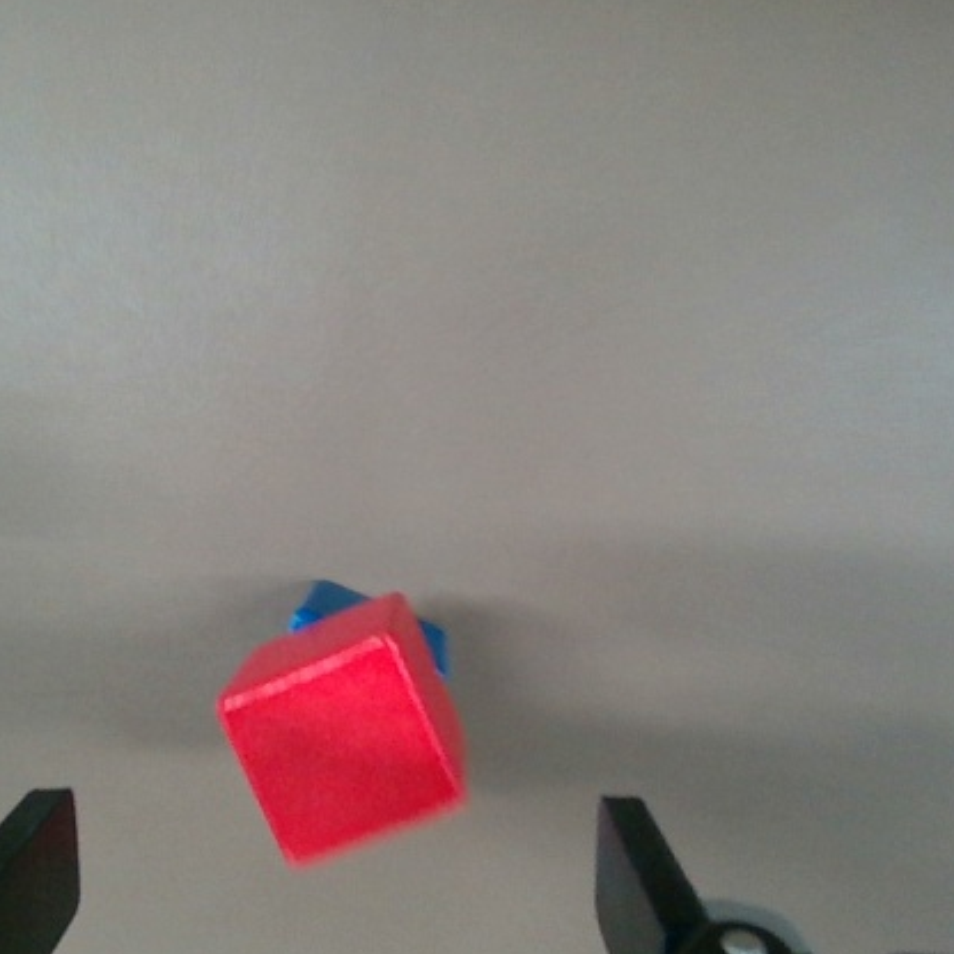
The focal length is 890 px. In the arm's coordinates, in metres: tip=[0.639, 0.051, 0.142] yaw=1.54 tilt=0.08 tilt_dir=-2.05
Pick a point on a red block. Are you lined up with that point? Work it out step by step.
Red block: pixel (345, 751)
Where the gripper would land: (372, 726)
Gap right in the image ≈ -0.007 m
Gap up in the image ≈ -0.006 m
Image right, in the arm's axes = (cos(yaw), sin(yaw)) = (cos(1.54), sin(1.54)) = (0.031, 1.000)
Image up, in the arm's axes = (-sin(yaw), cos(yaw)) = (-1.000, 0.031)
Move = gap right * image right + gap up * image up = -0.007 * (0.031, 1.000) + (-0.006) * (-1.000, 0.031) = (0.006, -0.007) m
New position = tip + move = (0.639, 0.051) + (0.006, -0.007) = (0.645, 0.044) m
Length of the move = sqrt(0.006^2 + (-0.007)^2) = 0.009 m
Lined up (within 0.02 m)? 0.009 < 0.02, so yes
